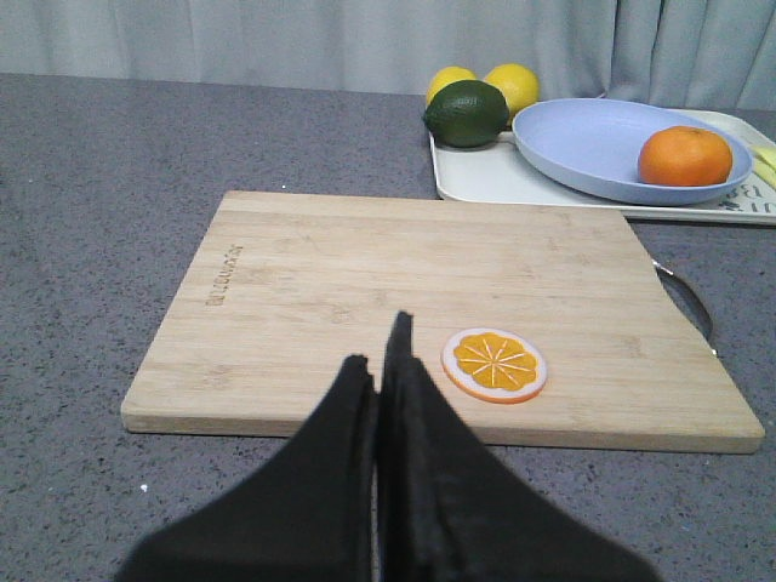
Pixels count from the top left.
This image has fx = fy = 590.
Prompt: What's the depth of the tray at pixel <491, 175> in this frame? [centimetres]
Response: 57.6 cm.

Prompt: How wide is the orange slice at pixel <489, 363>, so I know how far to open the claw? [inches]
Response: 2.2 in.

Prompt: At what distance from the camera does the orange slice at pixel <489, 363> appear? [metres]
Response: 0.332 m.

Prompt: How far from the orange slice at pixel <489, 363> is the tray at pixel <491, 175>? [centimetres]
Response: 28.6 cm.

